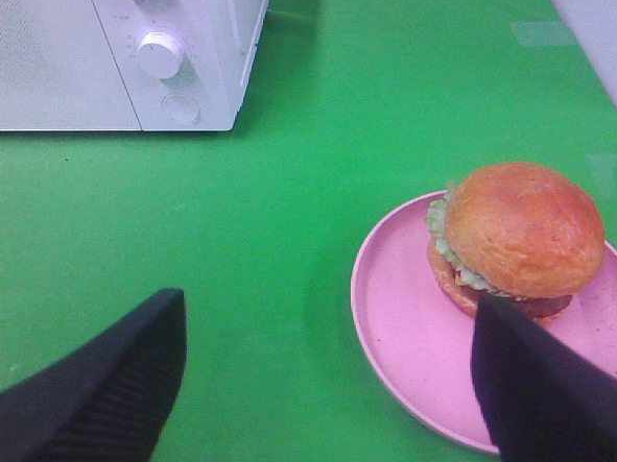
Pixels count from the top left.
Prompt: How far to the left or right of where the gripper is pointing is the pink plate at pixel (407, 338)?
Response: My estimate is 2.1 inches to the right.

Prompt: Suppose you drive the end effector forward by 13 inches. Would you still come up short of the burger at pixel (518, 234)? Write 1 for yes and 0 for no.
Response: 0

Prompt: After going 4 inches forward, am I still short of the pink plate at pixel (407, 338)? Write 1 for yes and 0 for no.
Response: 1

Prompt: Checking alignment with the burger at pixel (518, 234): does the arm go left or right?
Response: Hmm, right.

